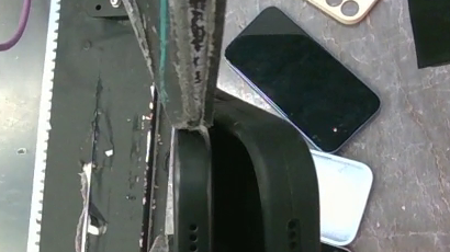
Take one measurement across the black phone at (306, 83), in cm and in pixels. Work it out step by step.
Actual span: about 14.5 cm
Endpoints: (247, 26), (357, 132)
Apparent span = sqrt((357 - 247)^2 + (132 - 26)^2) = 153 px
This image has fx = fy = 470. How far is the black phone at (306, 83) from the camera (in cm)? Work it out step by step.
Distance = focal length * actual span / apparent span = 470 * 14.5 / 153 = 44.5 cm
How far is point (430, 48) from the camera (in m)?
0.12
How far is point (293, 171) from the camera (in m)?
0.09
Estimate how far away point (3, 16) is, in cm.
52.9
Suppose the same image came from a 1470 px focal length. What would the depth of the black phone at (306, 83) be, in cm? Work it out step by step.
Distance = focal length * actual span / apparent span = 1470 * 14.5 / 153 = 139.3 cm
